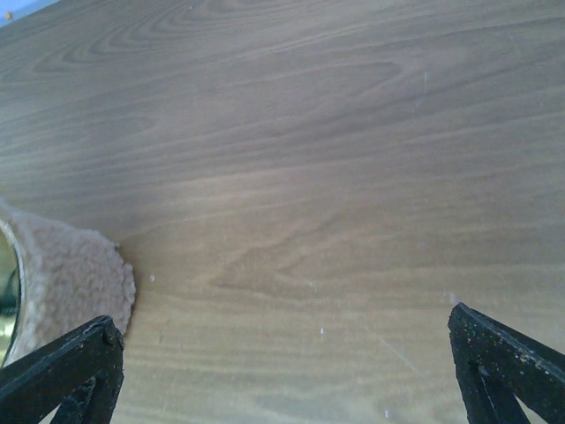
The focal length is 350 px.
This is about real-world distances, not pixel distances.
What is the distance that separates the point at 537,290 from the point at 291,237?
0.348 feet

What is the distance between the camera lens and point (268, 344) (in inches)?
6.74

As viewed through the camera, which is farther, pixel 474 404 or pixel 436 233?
pixel 436 233

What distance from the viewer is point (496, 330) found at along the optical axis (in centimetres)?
7.5

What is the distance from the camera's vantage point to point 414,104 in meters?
0.165

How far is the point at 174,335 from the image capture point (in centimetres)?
19.3

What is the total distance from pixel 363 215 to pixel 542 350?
0.337ft

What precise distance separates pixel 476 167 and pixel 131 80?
8.91 inches

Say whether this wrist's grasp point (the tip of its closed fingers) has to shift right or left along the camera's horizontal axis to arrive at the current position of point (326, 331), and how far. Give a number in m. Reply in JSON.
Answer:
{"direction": "right", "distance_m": 0.019}

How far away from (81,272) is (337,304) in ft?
0.421

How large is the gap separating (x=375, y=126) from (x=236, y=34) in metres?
0.112

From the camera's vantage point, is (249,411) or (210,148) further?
(210,148)

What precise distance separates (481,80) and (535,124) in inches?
1.19

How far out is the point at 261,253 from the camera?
0.596ft

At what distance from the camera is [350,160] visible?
17.2 cm

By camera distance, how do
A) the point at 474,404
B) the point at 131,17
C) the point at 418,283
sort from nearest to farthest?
the point at 474,404, the point at 418,283, the point at 131,17

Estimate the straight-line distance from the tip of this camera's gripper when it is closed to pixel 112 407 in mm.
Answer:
48

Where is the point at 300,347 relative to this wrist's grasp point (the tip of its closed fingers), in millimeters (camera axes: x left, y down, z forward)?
(-7, 31, 69)

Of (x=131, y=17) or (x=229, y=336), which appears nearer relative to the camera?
(x=229, y=336)

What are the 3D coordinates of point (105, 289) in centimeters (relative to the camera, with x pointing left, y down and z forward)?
(9.7, 4.1, 18.6)

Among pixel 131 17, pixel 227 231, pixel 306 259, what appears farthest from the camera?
pixel 131 17

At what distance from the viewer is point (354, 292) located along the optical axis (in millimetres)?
160

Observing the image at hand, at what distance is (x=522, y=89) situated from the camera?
0.148m

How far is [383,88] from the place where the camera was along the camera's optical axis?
0.565 ft

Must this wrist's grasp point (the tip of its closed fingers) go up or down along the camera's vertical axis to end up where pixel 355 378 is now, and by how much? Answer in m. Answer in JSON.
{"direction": "down", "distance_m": 0.041}

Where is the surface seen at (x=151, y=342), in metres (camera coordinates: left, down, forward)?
(0.076, 0.074, 0.198)

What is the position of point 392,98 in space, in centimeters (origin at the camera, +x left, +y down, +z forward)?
(-5.3, -5.7, 16.9)
